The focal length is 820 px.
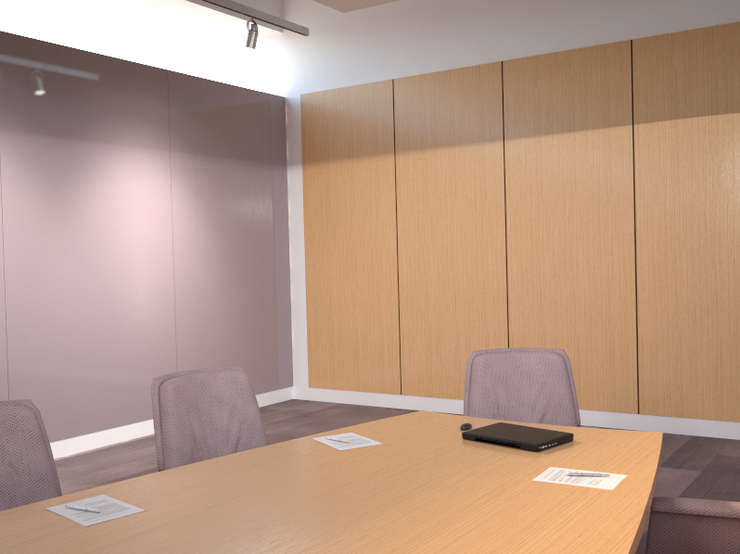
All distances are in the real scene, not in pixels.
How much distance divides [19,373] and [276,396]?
283 cm

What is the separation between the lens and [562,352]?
3.89m

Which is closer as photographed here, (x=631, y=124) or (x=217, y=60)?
(x=631, y=124)

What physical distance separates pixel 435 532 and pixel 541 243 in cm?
508

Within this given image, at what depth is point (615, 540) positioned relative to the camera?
6.11ft

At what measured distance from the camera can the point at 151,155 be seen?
6799mm

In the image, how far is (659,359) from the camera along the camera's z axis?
630 centimetres

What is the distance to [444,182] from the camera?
728 centimetres

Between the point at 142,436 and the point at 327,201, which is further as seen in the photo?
the point at 327,201

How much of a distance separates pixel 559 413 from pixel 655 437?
3.03ft

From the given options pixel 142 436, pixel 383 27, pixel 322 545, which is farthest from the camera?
pixel 383 27

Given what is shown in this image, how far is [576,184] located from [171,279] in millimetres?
3448

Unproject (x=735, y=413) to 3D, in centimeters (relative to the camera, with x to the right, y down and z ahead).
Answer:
(268, 100, 601)

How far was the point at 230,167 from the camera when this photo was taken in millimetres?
7580

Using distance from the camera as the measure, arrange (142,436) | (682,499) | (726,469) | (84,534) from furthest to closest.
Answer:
(142,436), (726,469), (682,499), (84,534)

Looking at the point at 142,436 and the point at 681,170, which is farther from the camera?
the point at 142,436

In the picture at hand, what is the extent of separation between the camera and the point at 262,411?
7.66m

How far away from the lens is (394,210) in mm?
7574

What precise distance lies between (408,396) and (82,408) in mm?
2866

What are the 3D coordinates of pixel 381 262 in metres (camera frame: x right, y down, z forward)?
(0.11, -0.13, 7.67)

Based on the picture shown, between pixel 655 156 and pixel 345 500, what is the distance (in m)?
4.87

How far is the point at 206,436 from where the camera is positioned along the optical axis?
335cm

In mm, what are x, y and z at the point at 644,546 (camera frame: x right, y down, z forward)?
(1308, 1281, 3904)
